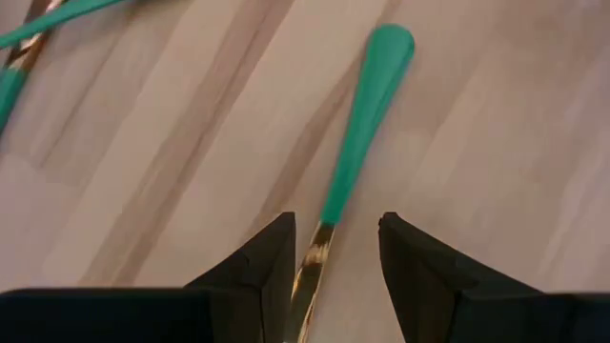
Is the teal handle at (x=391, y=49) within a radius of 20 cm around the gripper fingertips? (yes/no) yes
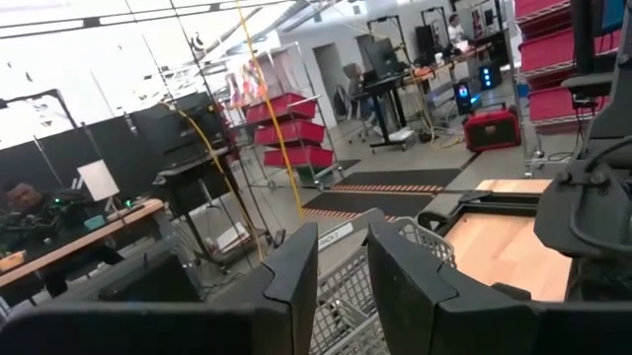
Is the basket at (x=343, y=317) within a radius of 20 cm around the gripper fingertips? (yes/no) no
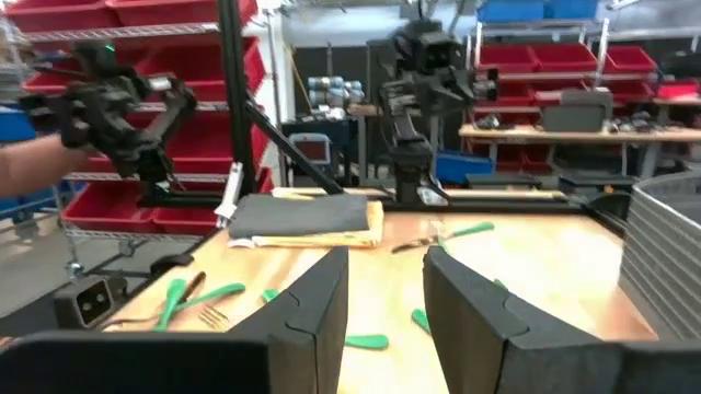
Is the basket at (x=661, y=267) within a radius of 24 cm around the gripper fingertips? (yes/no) no
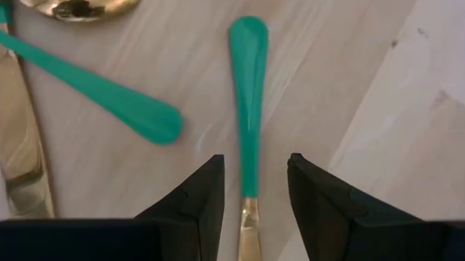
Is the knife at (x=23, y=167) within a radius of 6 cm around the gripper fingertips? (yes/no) no
